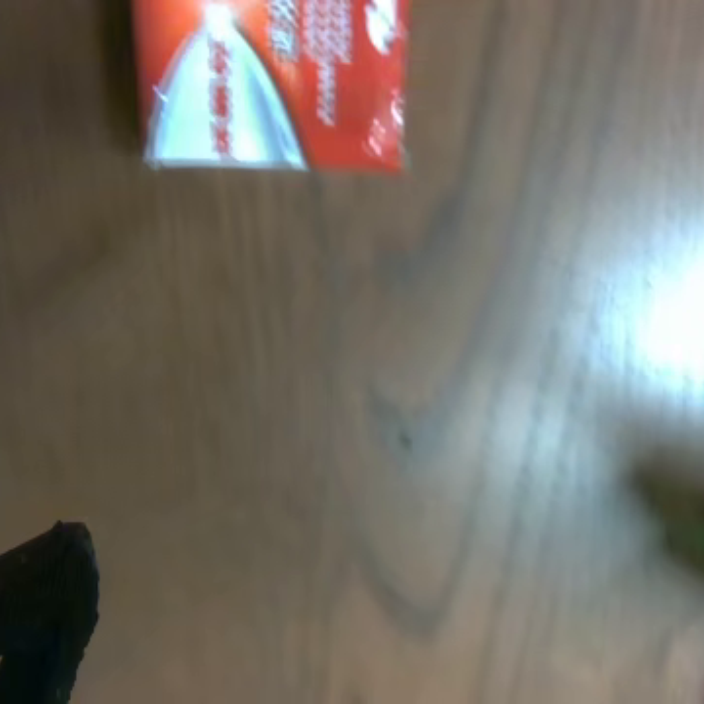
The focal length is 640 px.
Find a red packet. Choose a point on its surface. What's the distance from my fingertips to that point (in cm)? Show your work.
Where the fingertips would meet: at (405, 582), depth ≈ 9.5 cm
Red packet: at (270, 75), depth ≈ 20.3 cm
Ahead = object depth − fingertip depth = 20.3 − 9.5 = 10.8 cm
Right of the fingertips ≈ -4.3 cm
Down from the fingertips ≈ -12.3 cm
Distance = √(ahead² + right² + down²) = √(10.8² + (-4.3)² + (-12.3)²) = 16.9 cm
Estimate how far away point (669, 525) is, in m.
0.302
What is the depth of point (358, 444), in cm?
27.7
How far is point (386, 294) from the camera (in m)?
0.260
